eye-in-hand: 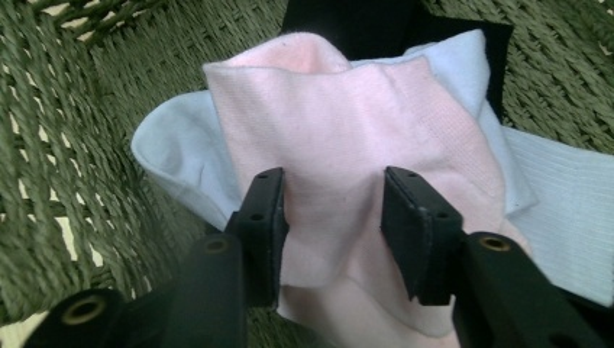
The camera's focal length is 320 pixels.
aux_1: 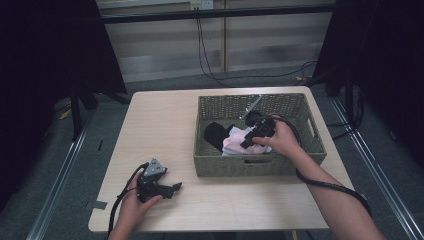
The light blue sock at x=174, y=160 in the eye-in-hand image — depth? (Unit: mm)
Approximately 145 millimeters.

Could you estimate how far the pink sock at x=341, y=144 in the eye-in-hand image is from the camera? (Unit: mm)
Approximately 119 millimeters.

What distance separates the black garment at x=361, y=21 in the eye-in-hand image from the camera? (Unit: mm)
Approximately 162 millimeters.

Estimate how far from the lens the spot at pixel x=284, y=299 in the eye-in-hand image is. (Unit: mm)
Approximately 110 millimeters.

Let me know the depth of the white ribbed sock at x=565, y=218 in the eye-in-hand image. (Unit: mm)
Approximately 141 millimeters.

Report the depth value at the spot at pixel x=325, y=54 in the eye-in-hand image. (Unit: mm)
Approximately 113 millimeters.

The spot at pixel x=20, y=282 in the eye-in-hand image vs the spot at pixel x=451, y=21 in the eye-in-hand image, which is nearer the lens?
The spot at pixel x=20, y=282 in the eye-in-hand image.

